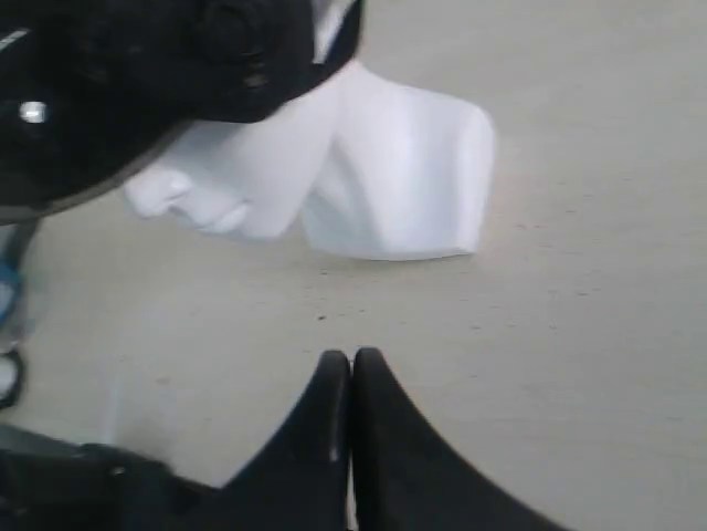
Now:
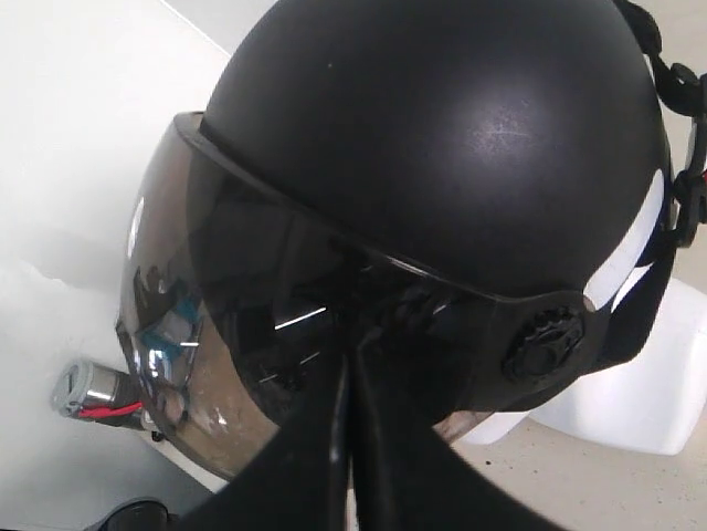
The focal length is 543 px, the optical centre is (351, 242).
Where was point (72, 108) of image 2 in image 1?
out of view
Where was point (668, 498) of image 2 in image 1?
[468, 288]
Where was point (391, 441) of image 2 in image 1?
on the gripper
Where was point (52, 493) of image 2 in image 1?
out of view
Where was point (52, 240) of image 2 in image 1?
out of view
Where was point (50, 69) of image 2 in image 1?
out of view
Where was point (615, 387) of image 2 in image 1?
[410, 195]
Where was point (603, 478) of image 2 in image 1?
[415, 290]
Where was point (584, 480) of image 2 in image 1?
[399, 297]
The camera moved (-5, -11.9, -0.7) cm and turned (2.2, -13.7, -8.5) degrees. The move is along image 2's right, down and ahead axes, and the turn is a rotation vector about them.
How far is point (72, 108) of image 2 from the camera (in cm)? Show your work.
Match in image 1: out of view, so can't triangulate
Depth: about 89.7 cm
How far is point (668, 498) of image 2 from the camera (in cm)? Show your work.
Match in image 1: (468, 288)
Lens distortion: small
Corrected for the turn = (468, 288) rotated by (-2.2, 13.7, 8.5) degrees = (604, 342)
Disparity in y = 342 - 498 = -156 px
Pixels from centre = 342 - 242 = 100 px
Depth = (focal length * move down - pixels from centre * move ahead) / disparity = (543 * (-11.9) - 100 * (-0.7)) / (-156) = (-6461.7 - (-70)) / (-156) = -6391.7 / (-156) = 41.0 cm
